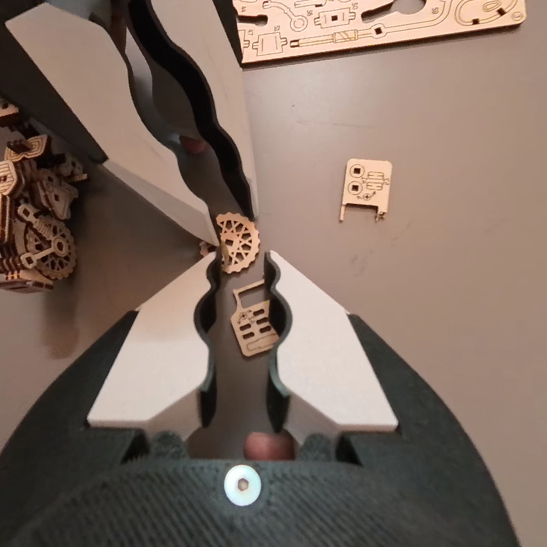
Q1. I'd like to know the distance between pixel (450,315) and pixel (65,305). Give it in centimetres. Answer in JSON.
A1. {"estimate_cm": 20.3}

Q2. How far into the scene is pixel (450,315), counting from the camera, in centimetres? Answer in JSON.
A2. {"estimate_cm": 15.1}

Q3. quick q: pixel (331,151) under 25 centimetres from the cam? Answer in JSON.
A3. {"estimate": true}

